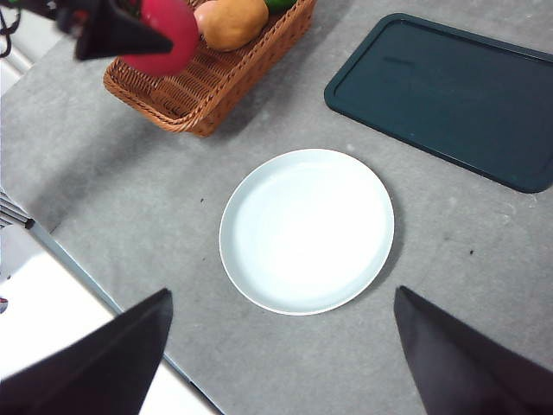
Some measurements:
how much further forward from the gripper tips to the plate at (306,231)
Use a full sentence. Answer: Depth-wise, along the approach, the plate at (306,231) lies in front of the fingers by 273 mm.
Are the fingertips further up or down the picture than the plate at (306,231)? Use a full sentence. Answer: In the picture, the fingertips appear further down.
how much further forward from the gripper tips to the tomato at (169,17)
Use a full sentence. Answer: Depth-wise, along the approach, the tomato at (169,17) lies in front of the fingers by 323 mm.
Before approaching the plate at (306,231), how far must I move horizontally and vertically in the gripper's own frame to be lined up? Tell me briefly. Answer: Go 24 mm to the right and 103 mm down.
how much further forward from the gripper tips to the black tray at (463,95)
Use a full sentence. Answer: Depth-wise, along the approach, the black tray at (463,95) lies in front of the fingers by 343 mm.
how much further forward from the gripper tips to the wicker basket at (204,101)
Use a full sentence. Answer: Depth-wise, along the approach, the wicker basket at (204,101) lies in front of the fingers by 359 mm.
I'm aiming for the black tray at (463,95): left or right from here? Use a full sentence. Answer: The black tray at (463,95) is positioned to the gripper's right.
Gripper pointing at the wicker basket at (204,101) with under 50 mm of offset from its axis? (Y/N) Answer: N
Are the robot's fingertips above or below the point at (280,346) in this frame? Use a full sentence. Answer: The robot's fingertips appear above the point at (280,346) in the frame.
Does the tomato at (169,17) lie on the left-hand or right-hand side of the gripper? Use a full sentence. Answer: To reach the tomato at (169,17), the hand has to go left.
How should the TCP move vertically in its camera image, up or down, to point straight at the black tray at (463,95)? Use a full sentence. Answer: As shown by the wrist cam, the gripper reaches the black tray at (463,95) in aim by moving up.
